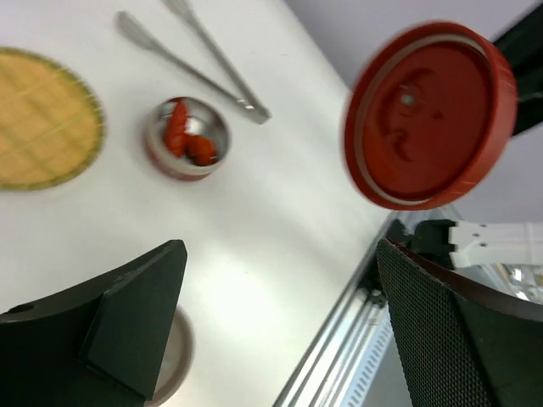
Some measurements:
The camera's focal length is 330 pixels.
From the lens, the yellow woven plate @ (x=41, y=119) is about 15.6 inches away.
Between the point at (x=114, y=188) and the worktop @ (x=280, y=212), the one closer to the camera is the point at (x=114, y=188).
The point at (x=280, y=150) appears at a camera distance of 23.7 inches.
In camera coordinates, the uncovered round lunch box @ (x=222, y=134) has a depth of 19.4 inches.
From the viewpoint, the point at (x=391, y=340) is farther than the point at (x=48, y=22) by approximately 6.8 inches.
The point at (x=452, y=205) appears at a camera distance of 33.6 inches.
